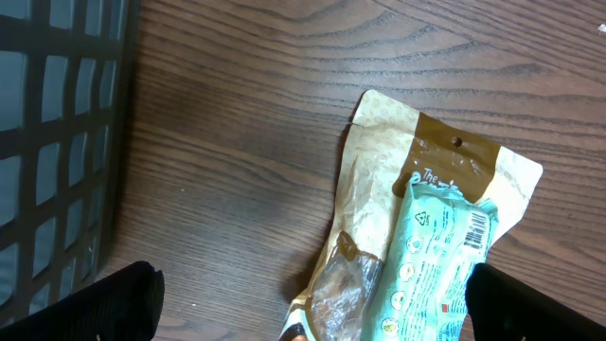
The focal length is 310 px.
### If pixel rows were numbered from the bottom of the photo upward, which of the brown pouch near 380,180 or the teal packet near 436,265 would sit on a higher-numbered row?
the brown pouch

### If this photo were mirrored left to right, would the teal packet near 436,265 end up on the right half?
no

